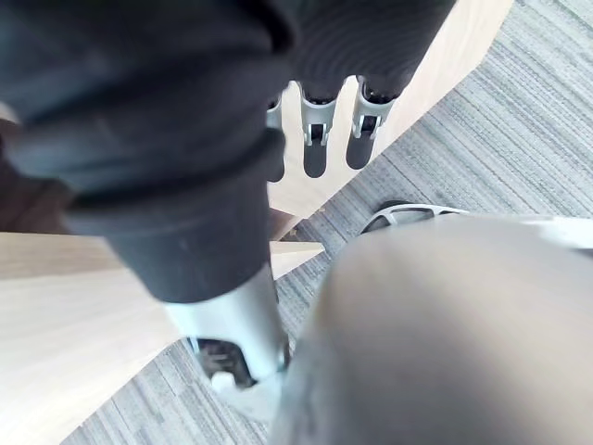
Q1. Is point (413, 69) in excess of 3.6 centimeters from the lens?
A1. Yep

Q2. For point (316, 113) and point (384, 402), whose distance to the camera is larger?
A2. Point (316, 113)

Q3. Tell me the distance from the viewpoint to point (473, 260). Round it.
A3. About 13 centimeters

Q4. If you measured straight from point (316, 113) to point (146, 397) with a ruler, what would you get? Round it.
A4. About 86 centimeters

